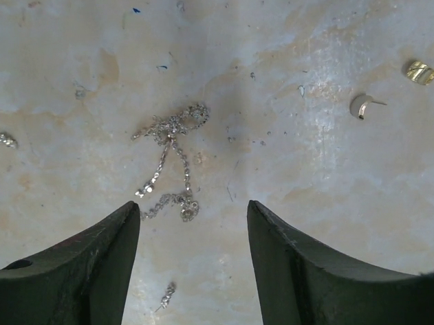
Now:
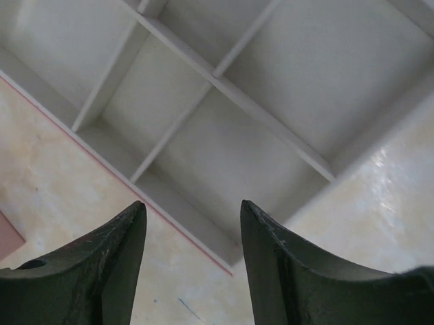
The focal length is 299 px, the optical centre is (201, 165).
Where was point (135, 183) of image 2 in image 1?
out of view
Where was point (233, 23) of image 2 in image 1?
out of view
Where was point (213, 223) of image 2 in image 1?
out of view
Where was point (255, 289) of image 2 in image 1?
on the gripper
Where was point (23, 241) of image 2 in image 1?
out of view
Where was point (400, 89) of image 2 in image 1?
out of view
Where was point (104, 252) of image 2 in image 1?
on the gripper
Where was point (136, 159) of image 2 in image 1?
out of view
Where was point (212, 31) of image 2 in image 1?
out of view
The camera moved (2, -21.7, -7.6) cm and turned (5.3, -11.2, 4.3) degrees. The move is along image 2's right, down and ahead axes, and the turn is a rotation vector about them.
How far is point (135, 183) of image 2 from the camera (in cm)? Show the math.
Same point in image 1: out of view, so can't triangulate
Depth by eye ≈ 18.2 cm
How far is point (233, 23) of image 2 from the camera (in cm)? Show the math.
Same point in image 1: out of view, so can't triangulate
Depth by eye ≈ 16.3 cm
